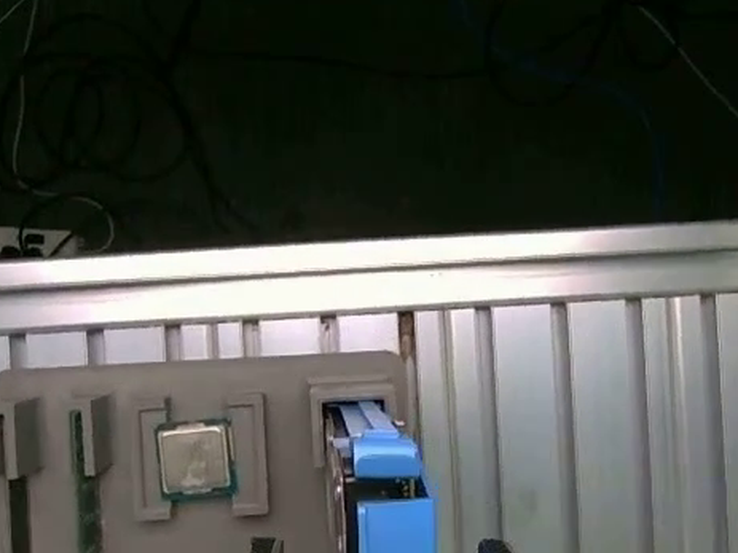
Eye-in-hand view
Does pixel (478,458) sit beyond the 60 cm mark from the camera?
no
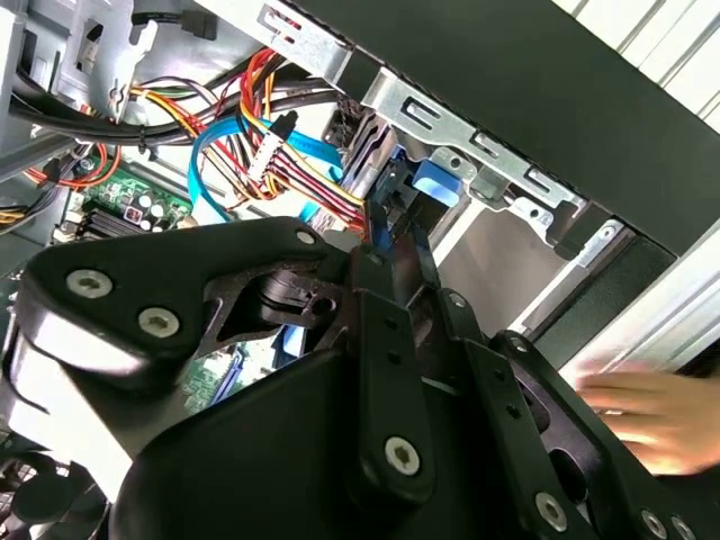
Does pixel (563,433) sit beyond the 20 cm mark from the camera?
no
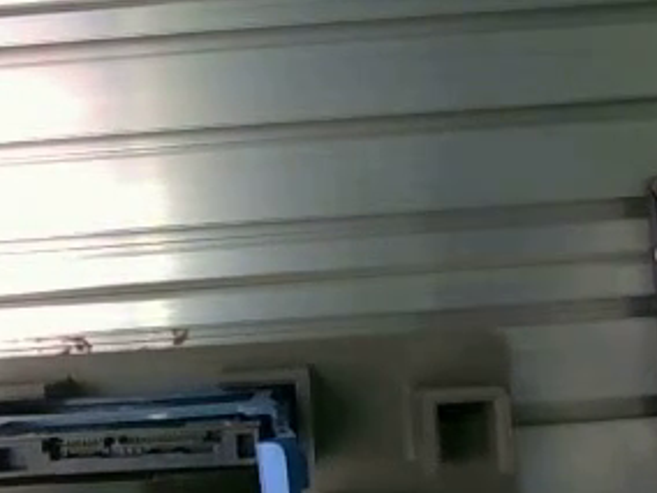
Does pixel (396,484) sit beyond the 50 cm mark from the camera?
no
